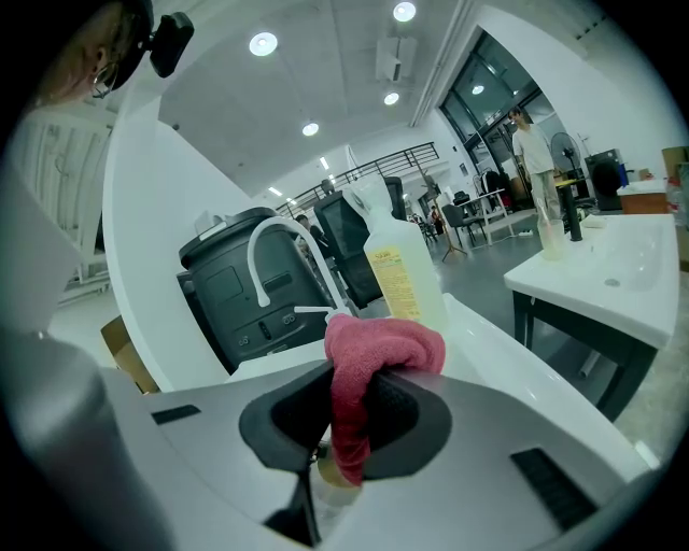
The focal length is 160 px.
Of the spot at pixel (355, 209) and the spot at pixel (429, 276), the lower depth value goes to the spot at pixel (429, 276).
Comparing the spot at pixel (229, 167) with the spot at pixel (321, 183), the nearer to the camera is the spot at pixel (229, 167).
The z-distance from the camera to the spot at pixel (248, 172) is 14.4 feet.
